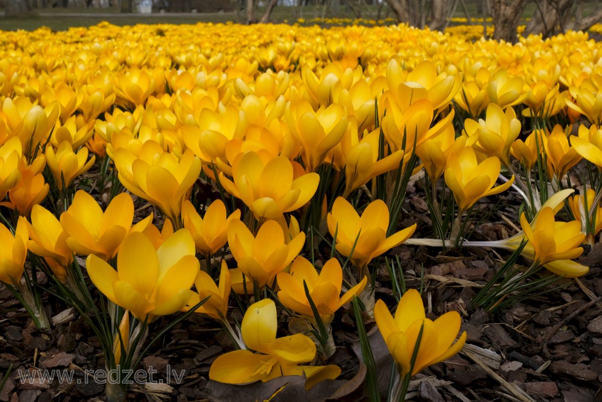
The yellow petal with orange tip at (241, 367) has a width of 17 mm.
At full length, the yellow petal with orange tip at (241, 367) measures close to 34 mm.
The photo places the yellow petal with orange tip at (241, 367) at a depth of 355 mm.
The yellow petal with orange tip at (241, 367) and the yellow crocus flower at (269, 352) are 21 mm apart.
